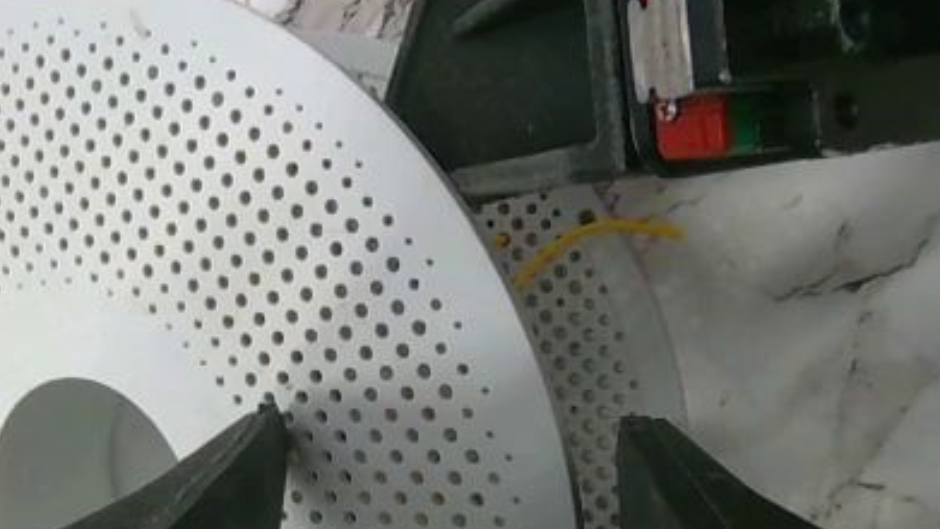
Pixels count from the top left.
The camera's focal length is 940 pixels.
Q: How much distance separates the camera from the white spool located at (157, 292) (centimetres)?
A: 16.1
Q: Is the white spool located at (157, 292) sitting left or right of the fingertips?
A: left
